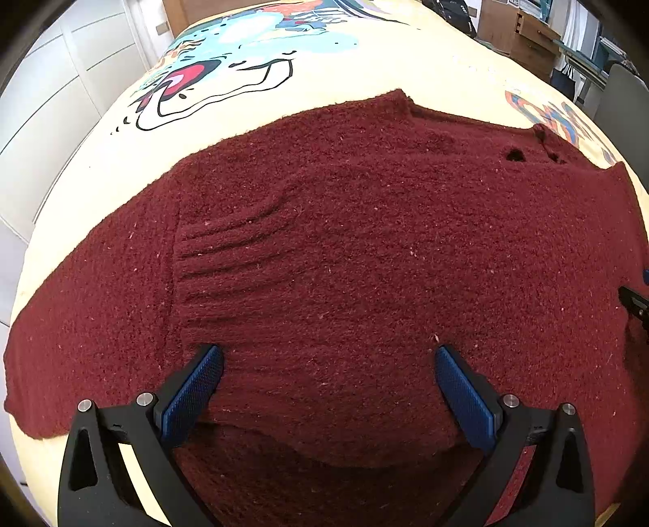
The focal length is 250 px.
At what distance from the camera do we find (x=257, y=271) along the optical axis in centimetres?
11.2

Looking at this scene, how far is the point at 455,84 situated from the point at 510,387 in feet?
1.050

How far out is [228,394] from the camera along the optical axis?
0.096 metres

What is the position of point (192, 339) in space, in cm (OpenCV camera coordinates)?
(-6.4, 3.3, 10.5)

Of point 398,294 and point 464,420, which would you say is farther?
point 398,294

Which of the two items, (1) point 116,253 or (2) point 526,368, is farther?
(1) point 116,253

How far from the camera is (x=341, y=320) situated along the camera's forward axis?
4.16 inches

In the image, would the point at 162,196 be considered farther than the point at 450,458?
Yes

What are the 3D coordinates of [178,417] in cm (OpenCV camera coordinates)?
(-5.0, 4.9, 6.2)

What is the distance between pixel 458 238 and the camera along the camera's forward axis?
0.367ft

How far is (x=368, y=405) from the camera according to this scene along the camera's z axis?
0.092 m

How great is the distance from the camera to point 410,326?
0.102m

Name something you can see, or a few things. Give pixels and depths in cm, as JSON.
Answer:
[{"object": "sweater", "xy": [345, 251], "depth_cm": 11.3}]

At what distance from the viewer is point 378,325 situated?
10.4cm

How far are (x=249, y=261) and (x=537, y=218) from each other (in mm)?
169

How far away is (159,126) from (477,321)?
343 millimetres

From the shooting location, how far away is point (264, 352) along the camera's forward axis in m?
0.104

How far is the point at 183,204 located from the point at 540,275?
8.27 inches
